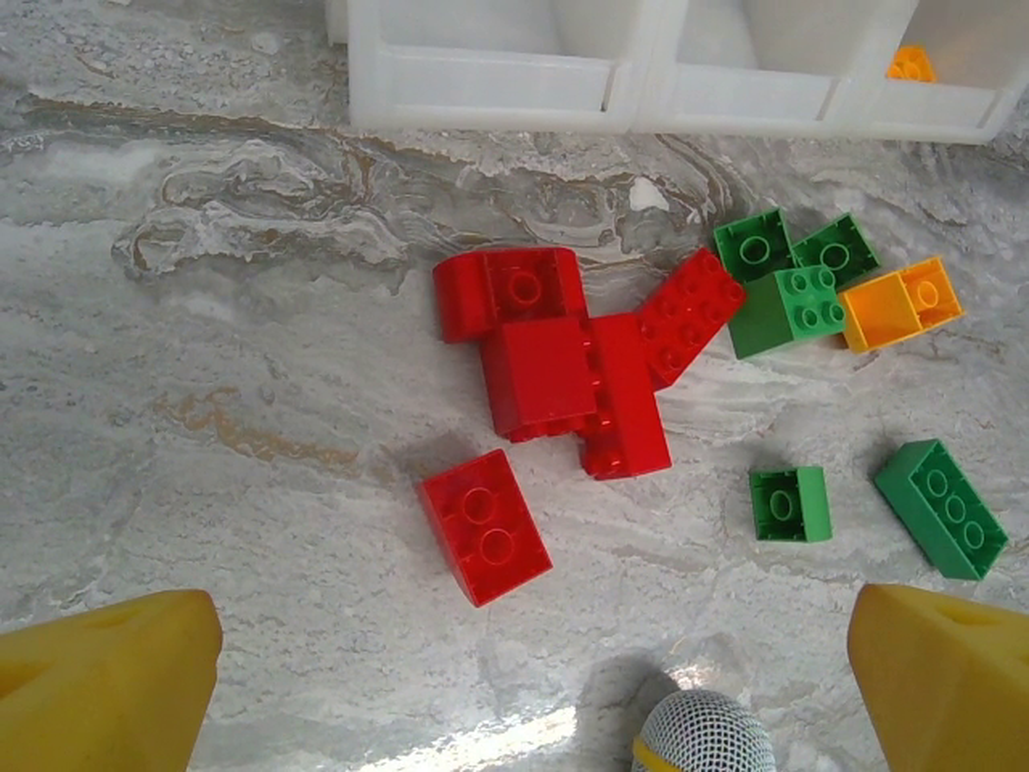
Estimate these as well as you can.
[request] If the image were rotated 90 degrees counterclockwise, would the orange lego at [902, 304] be above or below the red lego at [473, 502]?
Options: above | below
[reply] above
[request] After a 90-degree clockwise rotation of the image, is the orange lego at [902, 304] positioned above or below the red lego at [473, 502]?
Options: below | above
[reply] below
[request] Reading the image line by line, starting at the top like a page of text, which of the red lego at [473, 502] or the orange lego at [902, 304] comes later?
Options: the red lego | the orange lego
[reply] the red lego
